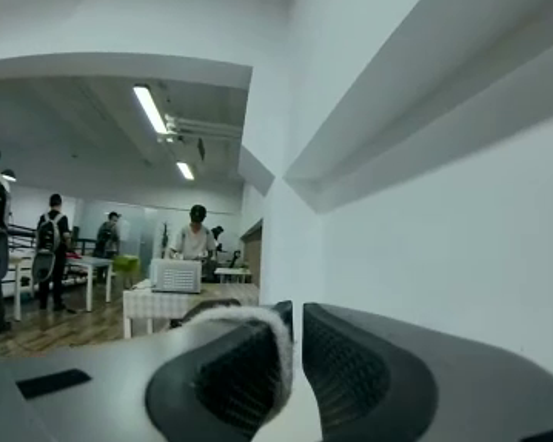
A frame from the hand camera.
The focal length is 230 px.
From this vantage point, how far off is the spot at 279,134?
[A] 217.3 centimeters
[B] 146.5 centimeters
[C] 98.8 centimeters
[C] 98.8 centimeters

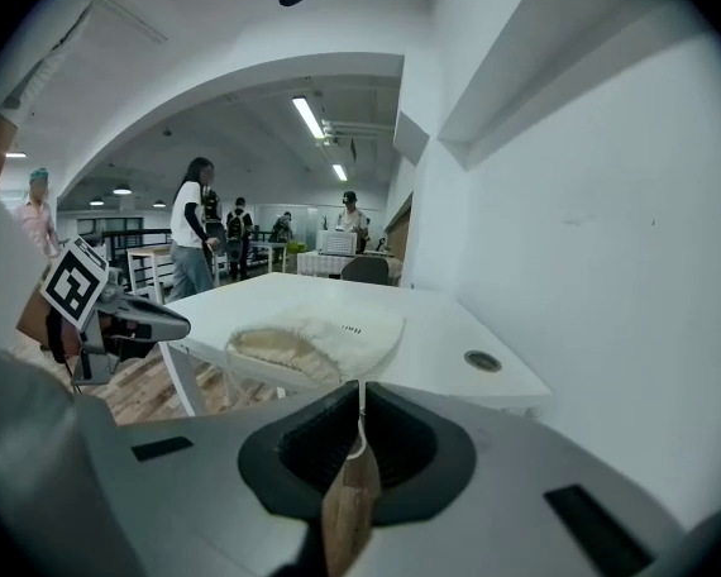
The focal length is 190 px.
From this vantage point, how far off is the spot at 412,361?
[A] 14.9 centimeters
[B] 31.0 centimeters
[B] 31.0 centimeters

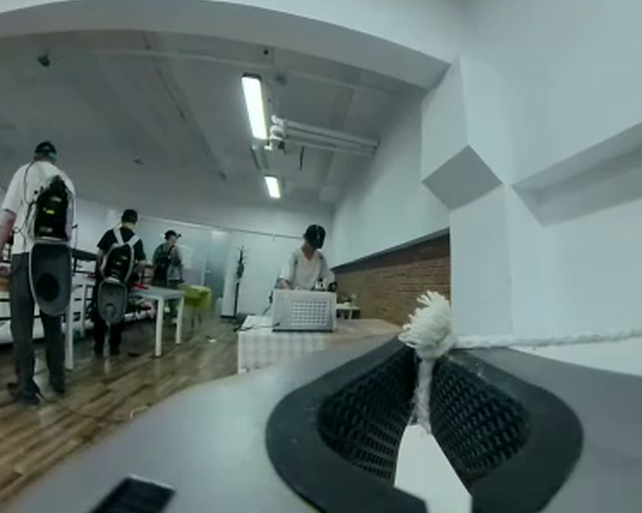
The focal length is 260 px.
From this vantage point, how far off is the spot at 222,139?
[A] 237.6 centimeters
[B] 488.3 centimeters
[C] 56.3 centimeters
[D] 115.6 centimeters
[B] 488.3 centimeters

